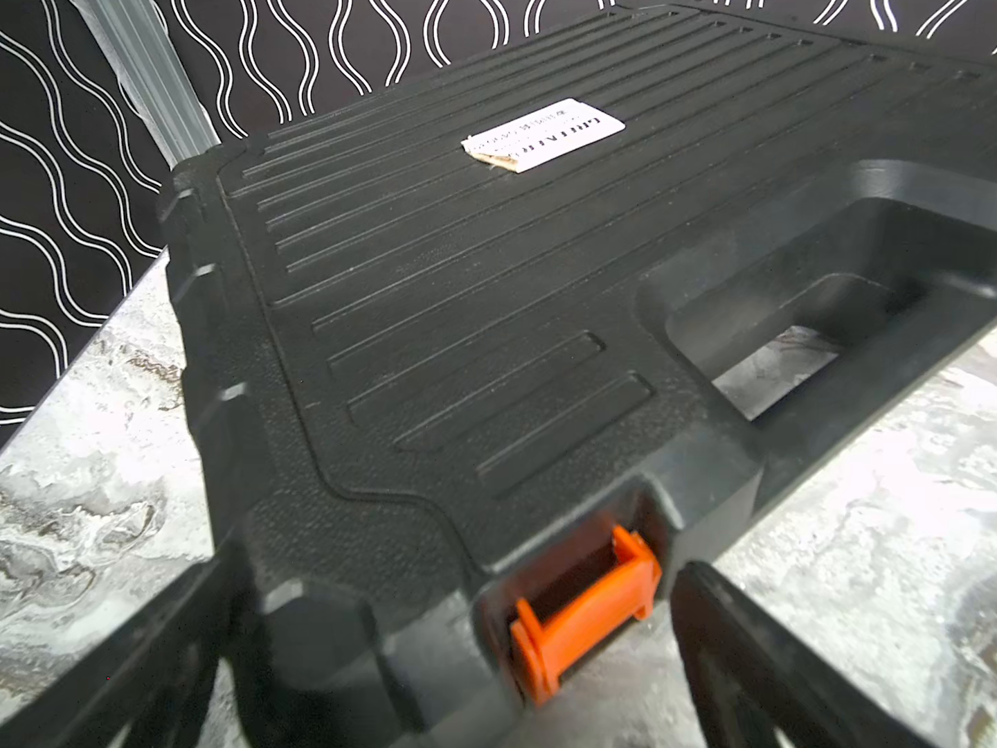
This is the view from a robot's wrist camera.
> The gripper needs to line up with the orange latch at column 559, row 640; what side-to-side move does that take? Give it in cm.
right 2.1 cm
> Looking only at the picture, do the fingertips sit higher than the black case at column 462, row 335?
no
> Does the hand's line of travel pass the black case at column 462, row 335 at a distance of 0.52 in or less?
no
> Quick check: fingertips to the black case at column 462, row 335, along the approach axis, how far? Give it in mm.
about 55 mm
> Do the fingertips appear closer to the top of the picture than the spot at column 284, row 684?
yes
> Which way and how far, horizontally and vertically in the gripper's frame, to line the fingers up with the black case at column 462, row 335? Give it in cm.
right 0.2 cm, up 2.7 cm
